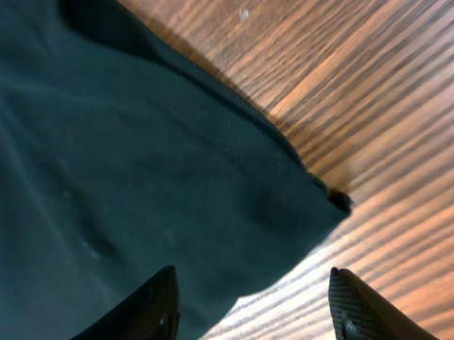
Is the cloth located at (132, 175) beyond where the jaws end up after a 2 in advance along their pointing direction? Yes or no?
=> no
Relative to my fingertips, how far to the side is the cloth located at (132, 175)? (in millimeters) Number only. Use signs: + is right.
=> -51
